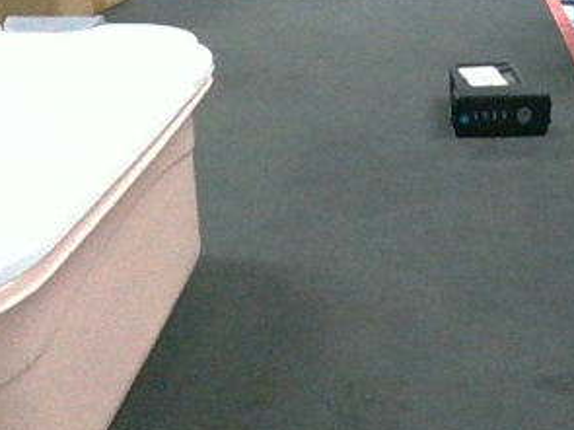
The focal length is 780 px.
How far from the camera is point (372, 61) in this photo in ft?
3.440

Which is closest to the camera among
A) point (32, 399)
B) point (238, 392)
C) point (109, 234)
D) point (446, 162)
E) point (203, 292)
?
point (32, 399)

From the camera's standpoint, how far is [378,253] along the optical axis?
0.586 m

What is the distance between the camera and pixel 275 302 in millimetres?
532

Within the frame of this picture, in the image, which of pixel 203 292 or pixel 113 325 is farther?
pixel 203 292

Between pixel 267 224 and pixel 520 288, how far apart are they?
215 mm

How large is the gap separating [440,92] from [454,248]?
0.380 metres

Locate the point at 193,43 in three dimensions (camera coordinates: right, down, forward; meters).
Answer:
(-0.055, -0.103, 0.497)

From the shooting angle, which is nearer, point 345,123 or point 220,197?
point 220,197

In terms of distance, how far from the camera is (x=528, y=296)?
0.515 m

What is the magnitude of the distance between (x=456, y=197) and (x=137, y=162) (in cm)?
34.8

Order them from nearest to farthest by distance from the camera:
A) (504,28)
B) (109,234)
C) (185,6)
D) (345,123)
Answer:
(109,234), (345,123), (504,28), (185,6)

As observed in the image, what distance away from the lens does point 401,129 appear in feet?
2.695

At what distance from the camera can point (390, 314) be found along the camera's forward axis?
20.01 inches

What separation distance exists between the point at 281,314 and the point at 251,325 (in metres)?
0.022

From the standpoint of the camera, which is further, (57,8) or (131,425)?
(57,8)

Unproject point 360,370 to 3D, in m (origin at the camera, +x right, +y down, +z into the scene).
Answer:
(0.044, 0.093, 0.456)

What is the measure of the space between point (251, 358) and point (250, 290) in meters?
0.079

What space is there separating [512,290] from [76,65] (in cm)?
30.7

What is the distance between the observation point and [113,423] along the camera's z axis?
0.433 metres

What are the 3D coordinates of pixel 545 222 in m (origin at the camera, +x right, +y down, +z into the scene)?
(0.209, 0.006, 0.611)

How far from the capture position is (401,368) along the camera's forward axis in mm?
454

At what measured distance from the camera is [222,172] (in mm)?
745
